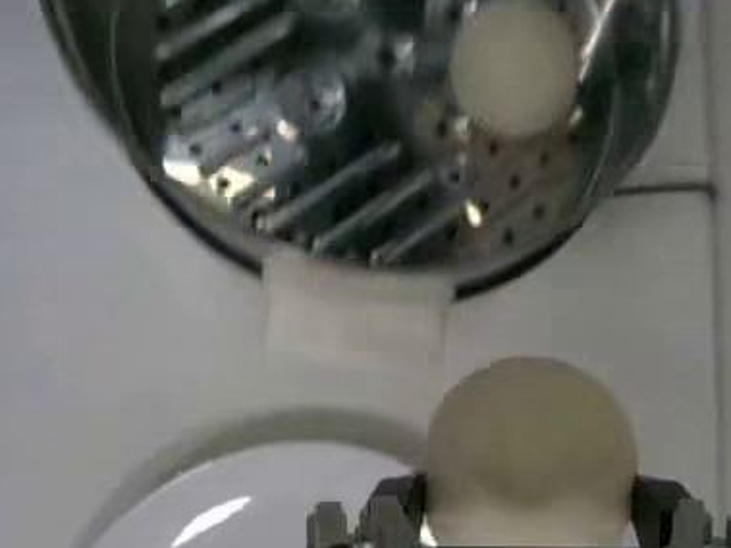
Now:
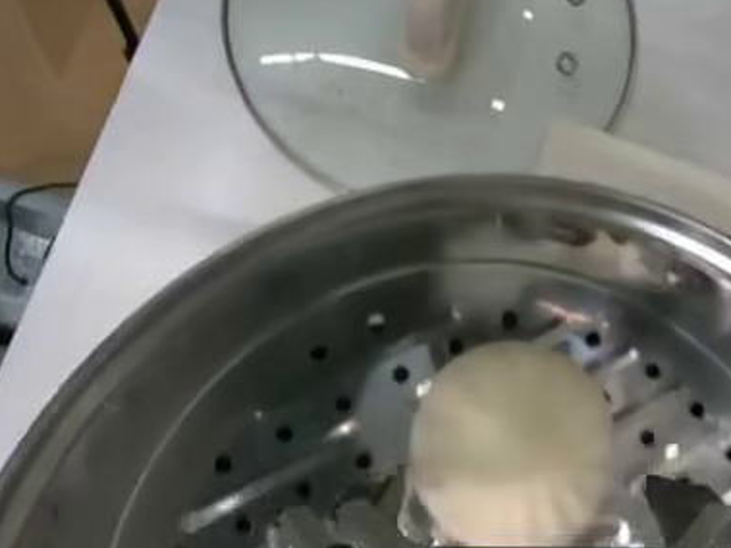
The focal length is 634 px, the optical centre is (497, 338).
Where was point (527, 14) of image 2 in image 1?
out of view
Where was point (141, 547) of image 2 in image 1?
[133, 20]
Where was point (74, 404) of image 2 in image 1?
out of view
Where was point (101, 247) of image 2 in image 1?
out of view
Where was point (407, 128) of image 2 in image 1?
out of view
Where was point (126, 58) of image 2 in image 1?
out of view
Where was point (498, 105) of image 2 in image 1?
out of view
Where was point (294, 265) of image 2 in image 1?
out of view
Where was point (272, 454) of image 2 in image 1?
out of view
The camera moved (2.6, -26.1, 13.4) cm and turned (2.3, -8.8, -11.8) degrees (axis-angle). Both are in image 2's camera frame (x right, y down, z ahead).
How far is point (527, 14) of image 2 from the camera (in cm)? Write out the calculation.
Match in image 1: out of view, so can't triangulate
Depth by eye ~ 44.6 cm
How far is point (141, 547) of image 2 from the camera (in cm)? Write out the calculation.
Match in image 1: (133, 20)
Lens distortion: small
Without the rotation = (133, 20) rotated by (-2.3, 8.8, 11.8) degrees = (320, 18)
Parallax in y = 18 - 547 = -529 px
Pixels from centre = 18 - 338 = -320 px
Depth = (focal length * move down - pixels from centre * move ahead) / parallax = (634 * (-26.1) - (-320) * 13.4) / (-529) = (-16547.4 - (-4288)) / (-529) = -12259.4 / (-529) = 23.2 cm
